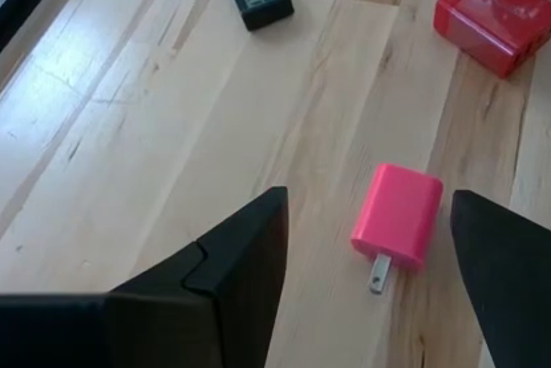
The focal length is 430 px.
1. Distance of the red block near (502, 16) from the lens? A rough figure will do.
9 inches or so.
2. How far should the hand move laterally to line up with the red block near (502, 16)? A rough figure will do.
3 inches right, more or less.
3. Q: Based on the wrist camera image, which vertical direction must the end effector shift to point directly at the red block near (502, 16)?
Up.
